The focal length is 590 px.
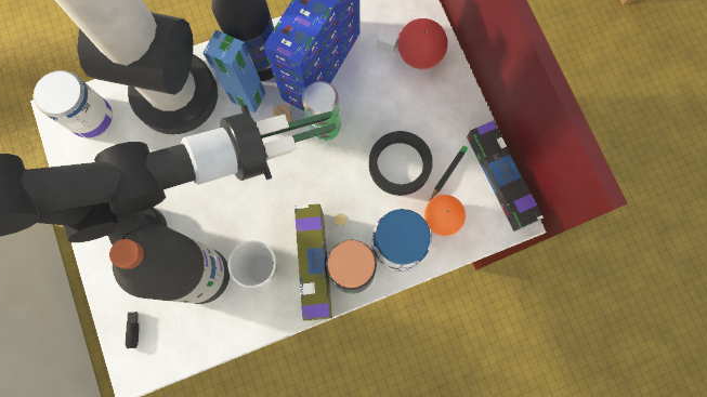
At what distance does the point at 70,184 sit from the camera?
65.3cm

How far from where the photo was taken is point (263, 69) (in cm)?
96.2

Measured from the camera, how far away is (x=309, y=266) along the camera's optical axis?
0.852 meters

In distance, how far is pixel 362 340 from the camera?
61.39 inches

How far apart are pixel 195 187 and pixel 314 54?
1.001 feet

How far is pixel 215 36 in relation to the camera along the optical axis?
2.674 feet

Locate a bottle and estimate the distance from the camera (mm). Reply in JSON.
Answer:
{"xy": [240, 8], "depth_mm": 795}

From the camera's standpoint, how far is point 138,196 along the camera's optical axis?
685 millimetres

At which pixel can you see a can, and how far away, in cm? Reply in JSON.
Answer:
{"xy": [321, 103], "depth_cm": 85.2}

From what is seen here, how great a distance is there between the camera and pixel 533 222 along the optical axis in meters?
0.919

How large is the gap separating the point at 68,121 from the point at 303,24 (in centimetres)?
39.3

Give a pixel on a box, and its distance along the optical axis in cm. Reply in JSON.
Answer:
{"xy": [312, 263], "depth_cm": 85.3}

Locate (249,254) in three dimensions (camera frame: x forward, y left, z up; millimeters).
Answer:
(914, 159, -86)

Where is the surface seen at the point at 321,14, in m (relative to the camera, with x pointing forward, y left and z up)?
(0.807, 0.044, 0.253)

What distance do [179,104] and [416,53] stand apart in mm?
386

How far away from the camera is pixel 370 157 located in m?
0.949

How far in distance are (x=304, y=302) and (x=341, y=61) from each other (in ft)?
1.351

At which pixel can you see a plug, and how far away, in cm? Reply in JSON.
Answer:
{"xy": [132, 330], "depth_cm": 90.5}
